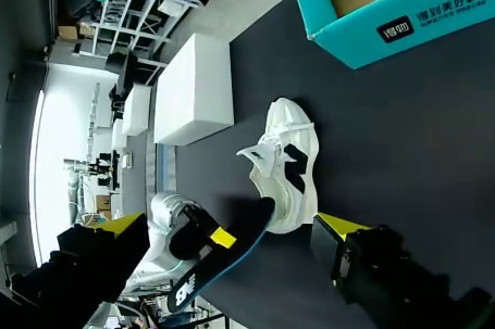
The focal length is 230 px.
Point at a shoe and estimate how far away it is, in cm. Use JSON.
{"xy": [283, 156], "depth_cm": 42.5}
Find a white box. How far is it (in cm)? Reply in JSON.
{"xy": [194, 88], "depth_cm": 64.2}
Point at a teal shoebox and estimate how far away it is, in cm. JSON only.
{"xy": [390, 23], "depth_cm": 24.2}
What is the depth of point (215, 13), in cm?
260.7
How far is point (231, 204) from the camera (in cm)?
67.9
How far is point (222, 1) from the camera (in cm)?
249.6
